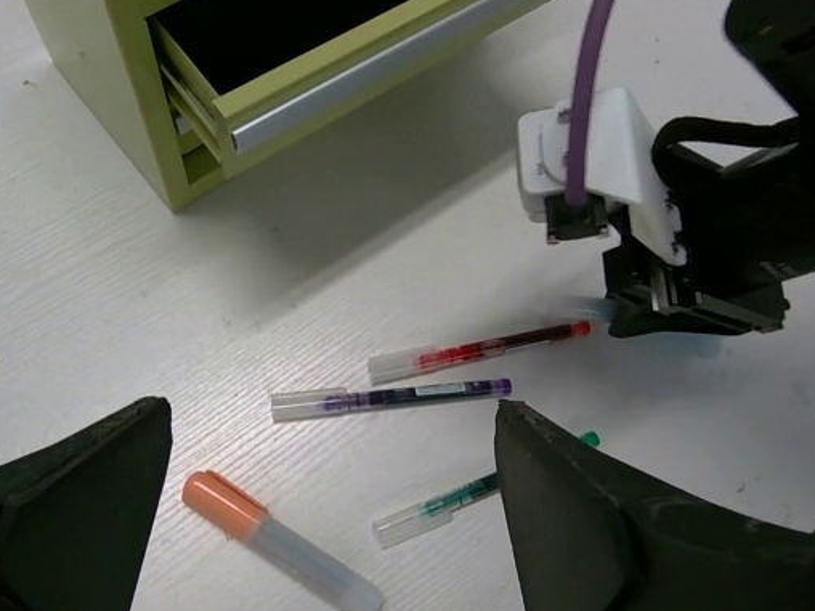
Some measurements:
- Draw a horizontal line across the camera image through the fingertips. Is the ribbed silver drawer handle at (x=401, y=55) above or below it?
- The ribbed silver drawer handle at (x=401, y=55) appears above the fingertips in the camera image.
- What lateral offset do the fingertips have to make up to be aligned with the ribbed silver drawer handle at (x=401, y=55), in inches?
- 1.1 inches to the right, roughly.
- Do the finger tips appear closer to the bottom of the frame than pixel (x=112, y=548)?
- No.
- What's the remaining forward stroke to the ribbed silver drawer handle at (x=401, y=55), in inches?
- Still 8.1 inches.
